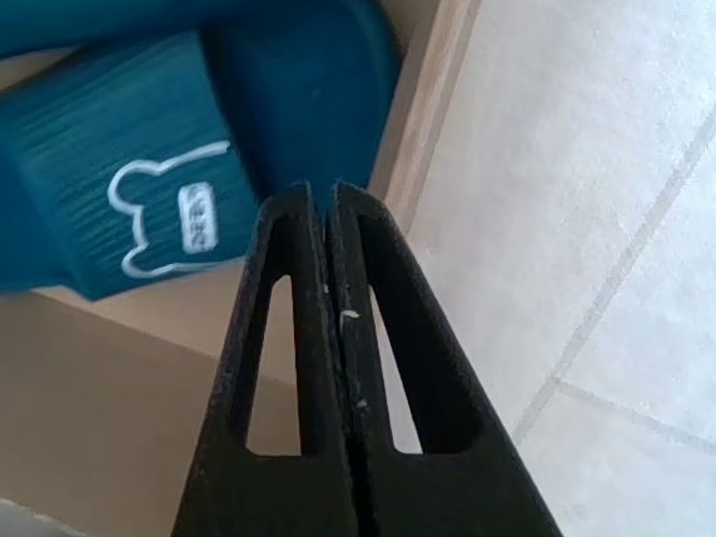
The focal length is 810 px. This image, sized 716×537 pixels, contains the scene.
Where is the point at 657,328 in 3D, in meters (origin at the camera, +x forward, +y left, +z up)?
(0.353, -0.122, -0.024)

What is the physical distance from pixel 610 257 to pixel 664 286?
24mm

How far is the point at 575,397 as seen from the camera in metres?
0.382

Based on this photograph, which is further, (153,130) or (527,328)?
(527,328)

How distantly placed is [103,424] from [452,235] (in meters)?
0.173

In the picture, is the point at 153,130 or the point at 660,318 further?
the point at 660,318

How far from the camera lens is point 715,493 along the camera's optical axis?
1.279 ft

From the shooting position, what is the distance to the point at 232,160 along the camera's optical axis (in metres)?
0.270

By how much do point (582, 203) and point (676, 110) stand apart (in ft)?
0.160

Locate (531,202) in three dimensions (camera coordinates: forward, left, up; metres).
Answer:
(0.338, -0.068, 0.027)

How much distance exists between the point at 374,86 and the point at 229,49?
0.050m

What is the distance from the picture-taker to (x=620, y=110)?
310 millimetres

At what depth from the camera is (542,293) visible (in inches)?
14.10

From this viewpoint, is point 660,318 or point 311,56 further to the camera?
point 660,318

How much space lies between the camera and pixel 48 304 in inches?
15.47

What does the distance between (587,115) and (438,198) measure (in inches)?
2.63

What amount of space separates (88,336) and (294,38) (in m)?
0.198

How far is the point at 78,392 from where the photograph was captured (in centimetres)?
36.1

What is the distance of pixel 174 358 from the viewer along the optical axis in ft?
1.271

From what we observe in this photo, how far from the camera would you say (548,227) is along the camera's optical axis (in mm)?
341

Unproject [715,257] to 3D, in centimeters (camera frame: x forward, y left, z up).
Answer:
(33.2, -13.6, 0.5)
